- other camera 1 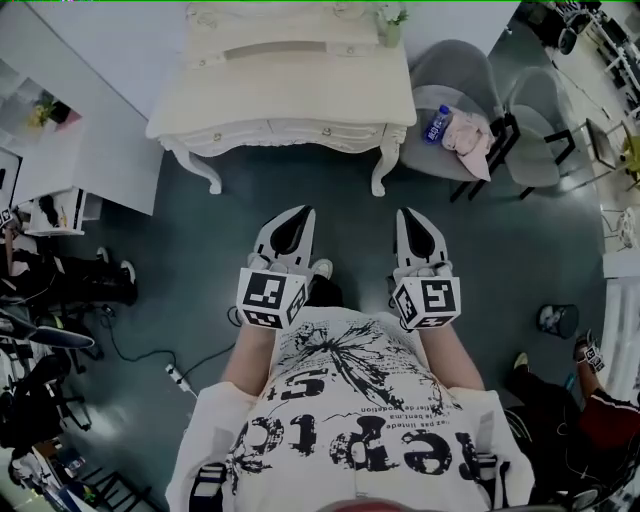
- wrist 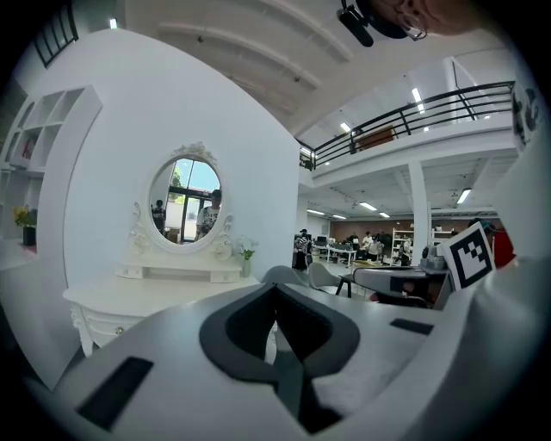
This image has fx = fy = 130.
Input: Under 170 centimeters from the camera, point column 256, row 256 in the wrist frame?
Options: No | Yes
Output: Yes
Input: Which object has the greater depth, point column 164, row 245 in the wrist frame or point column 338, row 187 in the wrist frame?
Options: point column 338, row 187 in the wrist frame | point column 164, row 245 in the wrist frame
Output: point column 338, row 187 in the wrist frame
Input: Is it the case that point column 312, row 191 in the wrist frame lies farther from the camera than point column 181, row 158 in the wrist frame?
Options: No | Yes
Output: Yes
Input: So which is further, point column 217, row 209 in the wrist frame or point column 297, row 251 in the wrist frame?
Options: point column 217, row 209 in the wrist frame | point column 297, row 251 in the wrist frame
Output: point column 297, row 251 in the wrist frame
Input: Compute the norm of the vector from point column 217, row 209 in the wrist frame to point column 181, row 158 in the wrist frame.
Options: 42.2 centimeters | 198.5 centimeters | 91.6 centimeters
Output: 42.2 centimeters
